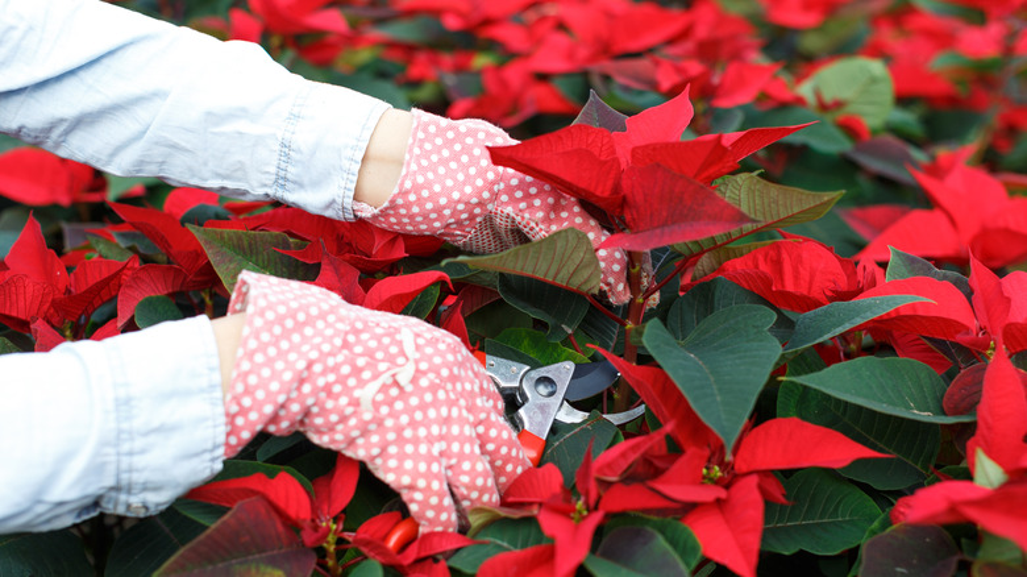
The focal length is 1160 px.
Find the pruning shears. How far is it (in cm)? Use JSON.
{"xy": [537, 407], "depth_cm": 67.2}
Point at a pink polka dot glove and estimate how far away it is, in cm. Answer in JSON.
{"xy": [370, 395], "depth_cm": 60.3}
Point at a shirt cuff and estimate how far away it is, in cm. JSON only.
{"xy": [165, 414], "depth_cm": 58.2}
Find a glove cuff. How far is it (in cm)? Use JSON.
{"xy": [443, 179], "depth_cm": 70.4}
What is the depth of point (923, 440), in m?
0.65
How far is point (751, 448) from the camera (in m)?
0.61
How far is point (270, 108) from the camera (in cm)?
72.5
